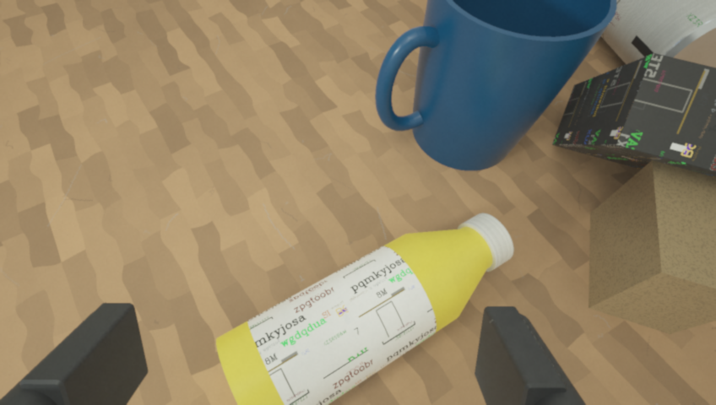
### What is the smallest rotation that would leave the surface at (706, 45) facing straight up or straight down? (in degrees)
90°.

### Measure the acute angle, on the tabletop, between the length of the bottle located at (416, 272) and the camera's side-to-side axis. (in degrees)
31°.

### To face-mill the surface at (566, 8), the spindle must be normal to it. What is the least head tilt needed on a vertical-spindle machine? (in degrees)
88°.

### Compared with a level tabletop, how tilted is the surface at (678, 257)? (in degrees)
0°.

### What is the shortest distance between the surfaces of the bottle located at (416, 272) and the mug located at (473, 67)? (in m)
0.048 meters.

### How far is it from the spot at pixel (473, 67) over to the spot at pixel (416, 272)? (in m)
0.107 meters.

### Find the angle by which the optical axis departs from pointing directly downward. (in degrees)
31°.

